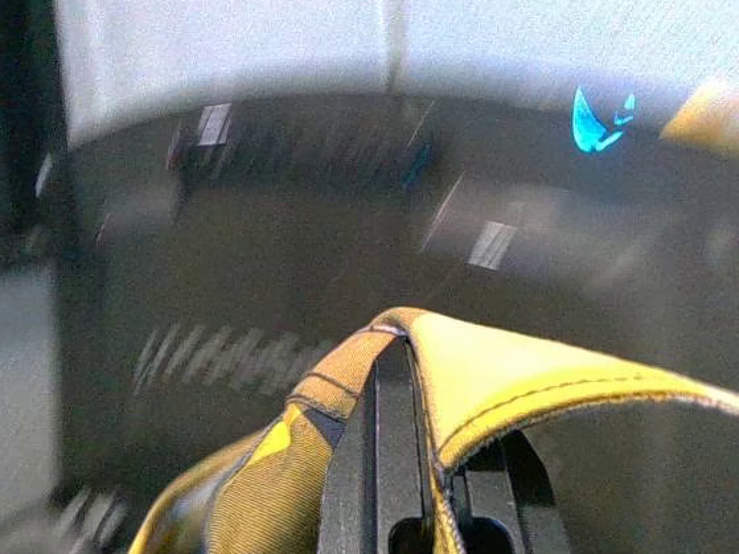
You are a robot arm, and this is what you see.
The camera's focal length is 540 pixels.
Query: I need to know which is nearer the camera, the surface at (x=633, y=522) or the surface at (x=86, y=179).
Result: the surface at (x=633, y=522)
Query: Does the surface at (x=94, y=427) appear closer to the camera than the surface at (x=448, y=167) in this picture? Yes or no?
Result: no
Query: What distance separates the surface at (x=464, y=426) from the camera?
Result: roughly 0.071m
